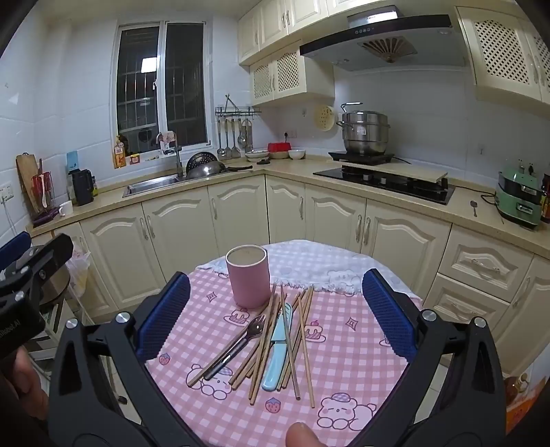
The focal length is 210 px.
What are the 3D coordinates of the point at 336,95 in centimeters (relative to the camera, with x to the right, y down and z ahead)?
(46.6, -91.5, 145.5)

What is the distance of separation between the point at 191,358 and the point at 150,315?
313mm

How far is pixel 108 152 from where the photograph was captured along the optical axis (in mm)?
1235

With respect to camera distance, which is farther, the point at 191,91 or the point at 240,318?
the point at 191,91

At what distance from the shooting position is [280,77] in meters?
1.45

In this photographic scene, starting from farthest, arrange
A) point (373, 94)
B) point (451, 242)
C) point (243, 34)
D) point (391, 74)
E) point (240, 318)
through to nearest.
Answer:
point (243, 34) → point (373, 94) → point (391, 74) → point (451, 242) → point (240, 318)

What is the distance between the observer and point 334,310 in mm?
384

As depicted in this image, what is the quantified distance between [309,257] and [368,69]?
4.554 ft

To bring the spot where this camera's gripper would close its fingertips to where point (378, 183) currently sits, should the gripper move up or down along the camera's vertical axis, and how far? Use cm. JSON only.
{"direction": "up", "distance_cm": 17.0}

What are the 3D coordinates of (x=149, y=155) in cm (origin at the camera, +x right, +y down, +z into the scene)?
(-107.7, -47.4, 151.7)

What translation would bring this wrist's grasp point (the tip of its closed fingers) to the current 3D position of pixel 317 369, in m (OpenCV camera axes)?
(0.063, 0.211, 0.132)

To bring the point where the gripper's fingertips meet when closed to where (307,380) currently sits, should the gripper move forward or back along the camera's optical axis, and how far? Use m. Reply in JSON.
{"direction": "forward", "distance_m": 0.112}

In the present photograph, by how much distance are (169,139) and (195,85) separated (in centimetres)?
64.4

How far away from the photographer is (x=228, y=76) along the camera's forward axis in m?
1.66

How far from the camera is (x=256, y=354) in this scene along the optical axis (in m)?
0.30

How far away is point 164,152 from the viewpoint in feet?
4.80

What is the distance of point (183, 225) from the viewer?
1.24m

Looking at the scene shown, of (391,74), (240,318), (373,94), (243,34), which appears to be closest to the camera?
(240,318)

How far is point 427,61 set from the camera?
77.4 centimetres

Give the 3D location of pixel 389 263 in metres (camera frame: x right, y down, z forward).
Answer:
(0.517, 0.238, 0.857)

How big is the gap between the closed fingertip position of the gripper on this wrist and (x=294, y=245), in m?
0.51

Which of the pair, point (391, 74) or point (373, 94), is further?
point (373, 94)

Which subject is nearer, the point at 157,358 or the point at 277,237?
the point at 157,358

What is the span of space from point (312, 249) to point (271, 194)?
3.054ft

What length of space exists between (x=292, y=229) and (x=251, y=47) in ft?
5.19

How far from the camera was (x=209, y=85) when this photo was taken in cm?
162.0

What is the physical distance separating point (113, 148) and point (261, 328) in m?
1.74
